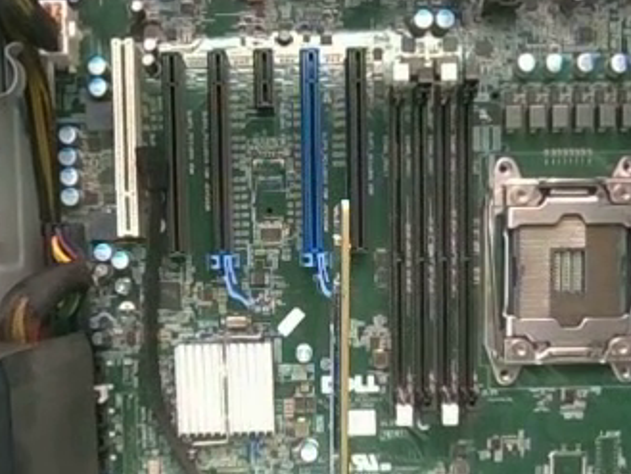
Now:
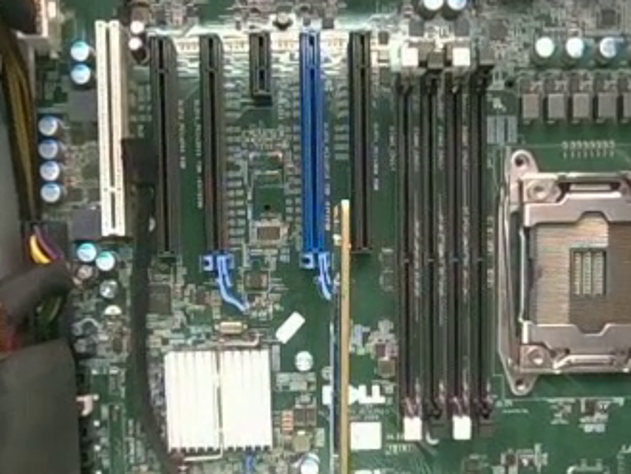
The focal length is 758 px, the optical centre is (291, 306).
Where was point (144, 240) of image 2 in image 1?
[156, 241]
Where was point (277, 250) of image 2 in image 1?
[278, 250]
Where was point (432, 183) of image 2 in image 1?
[422, 188]
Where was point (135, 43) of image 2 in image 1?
[148, 58]
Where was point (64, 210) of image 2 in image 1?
[81, 212]
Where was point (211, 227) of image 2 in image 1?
[218, 229]
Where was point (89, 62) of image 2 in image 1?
[105, 76]
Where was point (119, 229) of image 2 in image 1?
[133, 230]
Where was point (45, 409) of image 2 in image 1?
[67, 396]
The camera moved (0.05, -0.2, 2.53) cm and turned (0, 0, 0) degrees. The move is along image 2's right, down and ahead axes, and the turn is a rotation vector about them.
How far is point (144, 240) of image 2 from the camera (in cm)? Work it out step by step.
In image 1: (156, 241)
Lens distortion: small
With the camera's turn undone = (156, 241) rotated by (0, 0, 0) degrees = (156, 241)
Shift in x = 156 - 144 = 12 px
Pixels from centre = 156 - 291 = -135 px
Depth = (focal length * move right - pixels from centre * move ahead) / shift = (758 * 0.05 - (-135) * 2.53) / 12 = (37.9 - (-341.55)) / 12 = 379.45 / 12 = 31.6 cm
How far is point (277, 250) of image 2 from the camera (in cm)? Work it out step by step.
In image 1: (278, 250)
Lens distortion: small
With the camera's turn undone = (278, 250) rotated by (0, 0, 0) degrees = (278, 250)
Shift in x = 278 - 277 = 1 px, too small to triangulate
Estimated depth: about 32.1 cm
